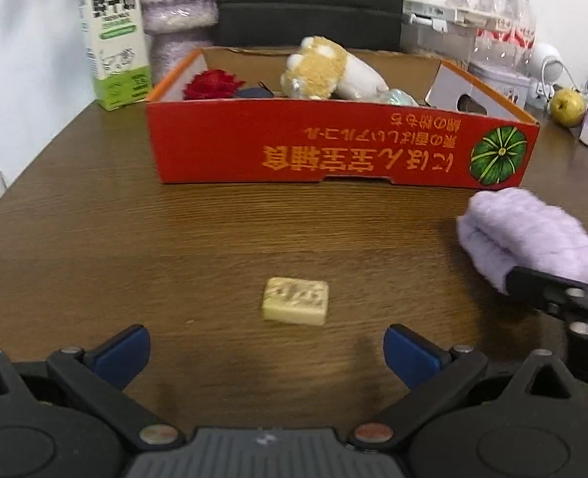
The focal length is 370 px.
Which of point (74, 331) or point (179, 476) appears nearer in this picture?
point (179, 476)

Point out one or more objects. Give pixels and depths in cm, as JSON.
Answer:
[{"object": "box", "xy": [339, 147], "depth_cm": 26.7}, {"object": "milk carton", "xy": [113, 23], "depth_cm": 36.8}, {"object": "plush toy", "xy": [322, 67], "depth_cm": 36.4}, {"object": "small beige tile", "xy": [295, 307], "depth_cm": 17.9}, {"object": "red flower", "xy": [210, 84], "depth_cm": 31.4}]

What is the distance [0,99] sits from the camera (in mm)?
531

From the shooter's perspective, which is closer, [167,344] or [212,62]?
[167,344]

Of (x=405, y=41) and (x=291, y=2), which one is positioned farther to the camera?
(x=405, y=41)

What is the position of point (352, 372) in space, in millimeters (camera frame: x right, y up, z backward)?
(28, -63, -164)

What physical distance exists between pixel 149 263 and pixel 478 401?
194mm

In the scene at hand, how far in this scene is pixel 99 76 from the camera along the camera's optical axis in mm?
399

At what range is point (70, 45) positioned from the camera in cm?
50.2

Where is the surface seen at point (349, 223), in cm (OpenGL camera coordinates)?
(3.8, 1.1, -25.2)

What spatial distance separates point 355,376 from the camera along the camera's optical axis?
162 millimetres

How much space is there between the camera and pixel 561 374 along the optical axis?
0.074m

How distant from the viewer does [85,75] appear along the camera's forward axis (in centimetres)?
54.4

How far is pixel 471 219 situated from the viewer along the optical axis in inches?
8.03

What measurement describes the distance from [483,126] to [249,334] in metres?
0.234

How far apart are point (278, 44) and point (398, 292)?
0.404m

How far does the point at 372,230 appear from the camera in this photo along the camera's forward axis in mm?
248

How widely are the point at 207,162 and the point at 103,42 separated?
281mm
